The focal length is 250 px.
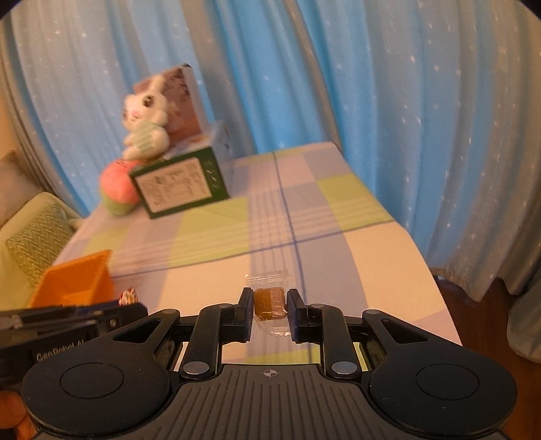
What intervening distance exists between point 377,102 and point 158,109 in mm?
592

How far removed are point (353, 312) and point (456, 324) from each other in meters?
1.01

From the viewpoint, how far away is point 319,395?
4.8 cm

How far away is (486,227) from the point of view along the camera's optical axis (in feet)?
2.38

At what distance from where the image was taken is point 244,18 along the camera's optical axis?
52.5cm

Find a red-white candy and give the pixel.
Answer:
(129,295)

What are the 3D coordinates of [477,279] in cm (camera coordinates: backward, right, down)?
(-85.5, 94.4, 20.4)

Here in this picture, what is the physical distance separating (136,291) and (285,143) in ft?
2.10

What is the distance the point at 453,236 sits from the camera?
33.82 inches

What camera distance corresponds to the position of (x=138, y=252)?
18.34 inches

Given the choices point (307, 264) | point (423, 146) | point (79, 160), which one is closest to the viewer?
point (307, 264)

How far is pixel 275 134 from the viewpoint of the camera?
2.588ft

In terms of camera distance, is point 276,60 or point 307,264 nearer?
point 307,264

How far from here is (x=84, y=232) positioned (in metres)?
0.60

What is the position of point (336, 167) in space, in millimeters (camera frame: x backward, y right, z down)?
(-549, 151, -153)

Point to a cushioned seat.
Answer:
(30,233)

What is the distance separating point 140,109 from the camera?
44.4cm

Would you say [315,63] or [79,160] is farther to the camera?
[79,160]

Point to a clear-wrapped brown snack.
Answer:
(269,302)

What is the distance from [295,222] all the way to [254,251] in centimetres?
8.8
